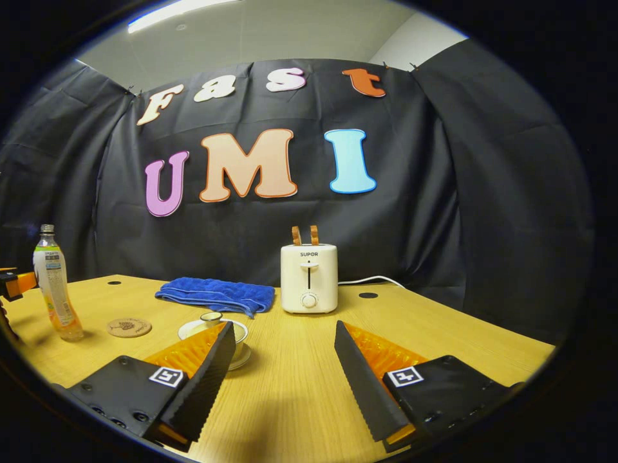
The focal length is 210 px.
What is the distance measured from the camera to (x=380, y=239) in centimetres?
69.2

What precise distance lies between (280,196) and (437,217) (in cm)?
59.8

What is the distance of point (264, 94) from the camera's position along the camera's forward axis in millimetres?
737

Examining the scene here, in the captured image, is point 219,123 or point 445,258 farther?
point 219,123

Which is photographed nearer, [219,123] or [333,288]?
[333,288]

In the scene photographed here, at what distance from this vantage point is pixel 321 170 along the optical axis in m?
0.73

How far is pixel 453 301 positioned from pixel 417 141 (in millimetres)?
725

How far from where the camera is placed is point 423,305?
1.391 ft

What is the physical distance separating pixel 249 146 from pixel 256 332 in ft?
2.36

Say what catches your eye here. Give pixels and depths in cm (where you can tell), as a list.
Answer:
- white toaster (309, 278): 41.8 cm
- round cork coaster (129, 327): 22.7 cm
- teacup (239, 335)
- bottle (56, 292)
- folded blue towel (217, 295): 45.4 cm

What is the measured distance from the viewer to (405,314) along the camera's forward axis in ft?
1.25

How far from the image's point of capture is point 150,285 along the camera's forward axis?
21.70 inches

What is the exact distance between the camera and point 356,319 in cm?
38.7

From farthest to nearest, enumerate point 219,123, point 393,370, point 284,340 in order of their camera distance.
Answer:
point 219,123, point 284,340, point 393,370

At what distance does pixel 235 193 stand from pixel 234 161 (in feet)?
0.48

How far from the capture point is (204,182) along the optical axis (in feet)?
2.37

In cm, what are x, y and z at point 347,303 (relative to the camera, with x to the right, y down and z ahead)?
(10.5, 21.2, 49.8)

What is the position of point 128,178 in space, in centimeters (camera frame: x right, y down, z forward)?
(-91.2, -32.4, 71.6)
